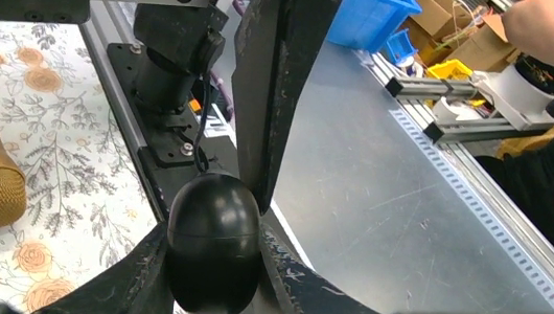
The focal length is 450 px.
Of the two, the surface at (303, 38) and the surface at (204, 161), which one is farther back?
The surface at (204, 161).
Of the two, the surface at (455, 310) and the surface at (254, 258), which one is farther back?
The surface at (455, 310).
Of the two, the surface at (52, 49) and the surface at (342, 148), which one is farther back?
The surface at (342, 148).
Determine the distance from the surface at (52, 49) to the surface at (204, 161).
I get 9.0 in.
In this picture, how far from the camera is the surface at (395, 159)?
Its depth is about 27.2 in.
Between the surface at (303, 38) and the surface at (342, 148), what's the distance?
Roughly 20.3 in.
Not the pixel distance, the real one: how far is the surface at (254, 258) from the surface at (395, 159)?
Just about 24.0 in.
